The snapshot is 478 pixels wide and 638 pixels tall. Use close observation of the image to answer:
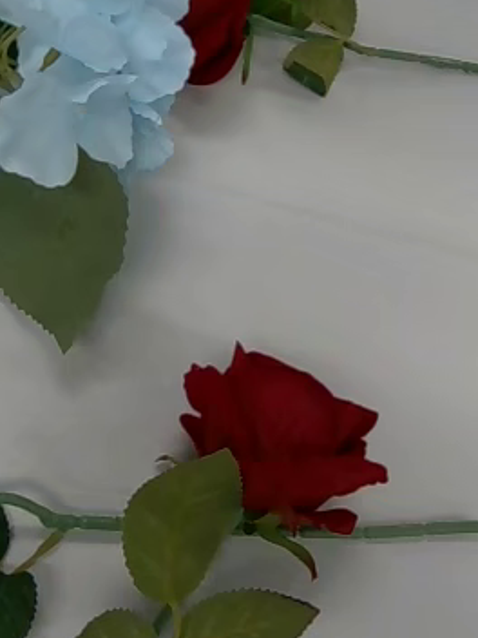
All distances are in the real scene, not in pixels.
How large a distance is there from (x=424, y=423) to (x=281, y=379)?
114mm

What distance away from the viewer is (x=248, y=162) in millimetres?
383

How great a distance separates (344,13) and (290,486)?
0.897 ft

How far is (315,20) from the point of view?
0.40m

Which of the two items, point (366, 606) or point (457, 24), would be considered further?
point (457, 24)

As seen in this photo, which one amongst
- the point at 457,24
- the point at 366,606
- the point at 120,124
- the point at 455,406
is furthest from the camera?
the point at 457,24

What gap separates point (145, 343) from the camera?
1.101 ft

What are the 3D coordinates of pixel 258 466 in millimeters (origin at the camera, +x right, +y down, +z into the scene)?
(7, 53, 260)

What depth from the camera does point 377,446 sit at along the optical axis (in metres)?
0.35

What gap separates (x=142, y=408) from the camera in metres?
0.33

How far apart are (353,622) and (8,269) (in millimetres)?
221

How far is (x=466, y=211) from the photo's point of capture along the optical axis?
0.41 metres

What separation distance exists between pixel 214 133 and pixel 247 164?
25 mm

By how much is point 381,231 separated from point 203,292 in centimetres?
10.9

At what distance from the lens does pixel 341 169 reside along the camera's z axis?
39.5 cm

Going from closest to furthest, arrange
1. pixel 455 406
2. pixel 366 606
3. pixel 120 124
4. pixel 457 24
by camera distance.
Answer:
pixel 120 124 < pixel 366 606 < pixel 455 406 < pixel 457 24

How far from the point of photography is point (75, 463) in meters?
0.31

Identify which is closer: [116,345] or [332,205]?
[116,345]

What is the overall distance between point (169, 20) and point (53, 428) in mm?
180

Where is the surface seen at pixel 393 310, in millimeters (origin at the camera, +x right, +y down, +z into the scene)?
(82, -5, 374)

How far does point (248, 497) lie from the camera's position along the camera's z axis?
0.850 feet

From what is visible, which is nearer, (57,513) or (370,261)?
(57,513)

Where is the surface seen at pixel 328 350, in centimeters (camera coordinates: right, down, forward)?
(4.5, 1.6, 35.7)
